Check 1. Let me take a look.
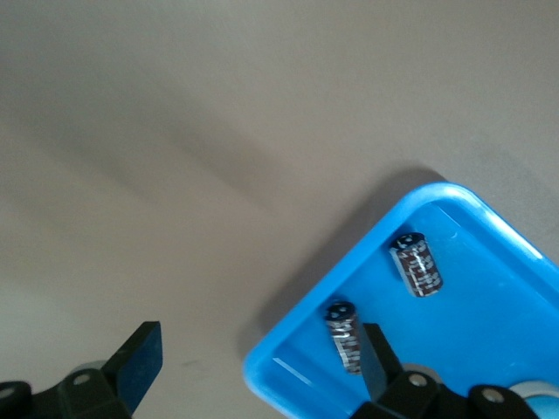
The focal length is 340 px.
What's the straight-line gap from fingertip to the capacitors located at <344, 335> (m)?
I estimate 0.154 m.
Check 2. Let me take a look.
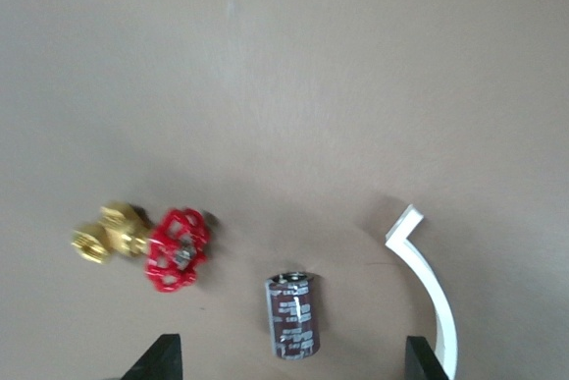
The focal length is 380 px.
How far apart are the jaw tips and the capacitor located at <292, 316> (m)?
Close to 0.059 m.
